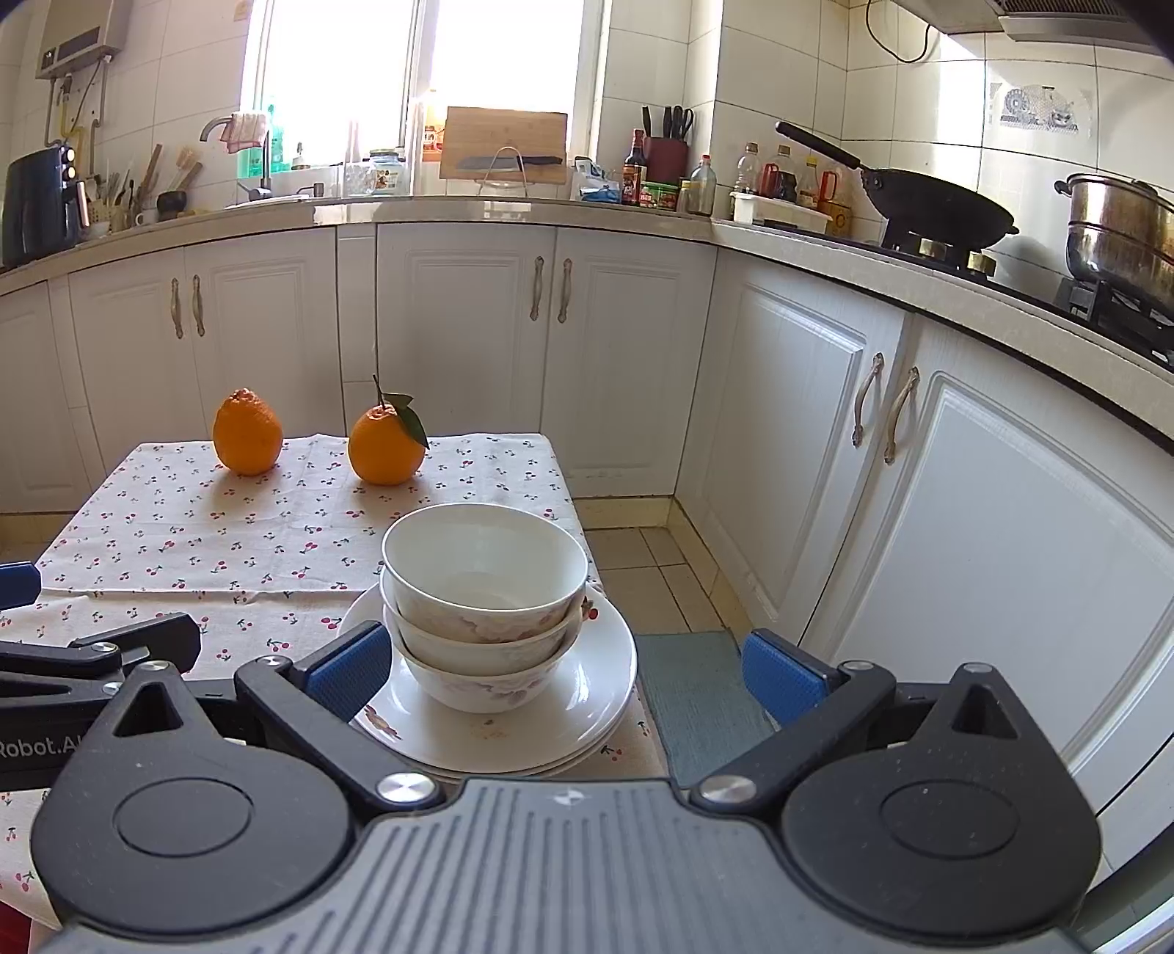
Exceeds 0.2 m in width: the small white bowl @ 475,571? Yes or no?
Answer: No
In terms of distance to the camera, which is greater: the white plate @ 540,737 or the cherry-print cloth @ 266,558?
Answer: The cherry-print cloth
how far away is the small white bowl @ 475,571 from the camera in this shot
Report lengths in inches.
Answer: 12.3 in
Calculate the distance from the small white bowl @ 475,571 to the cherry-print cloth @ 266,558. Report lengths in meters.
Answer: 0.236 m
